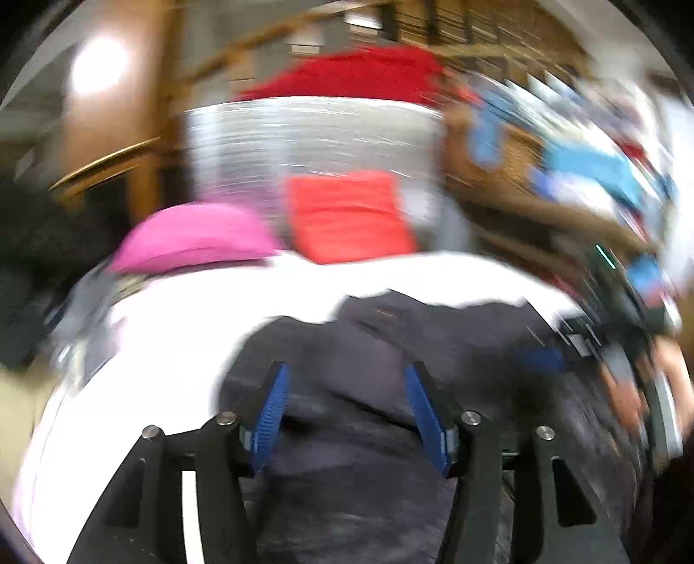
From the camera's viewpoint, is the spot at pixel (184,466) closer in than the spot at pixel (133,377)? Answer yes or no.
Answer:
Yes
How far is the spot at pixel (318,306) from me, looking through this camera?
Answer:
54.0 cm
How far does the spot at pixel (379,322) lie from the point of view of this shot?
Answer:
43.6 cm
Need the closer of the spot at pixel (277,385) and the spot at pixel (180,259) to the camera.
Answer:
The spot at pixel (277,385)
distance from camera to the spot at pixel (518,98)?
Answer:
55.3 cm
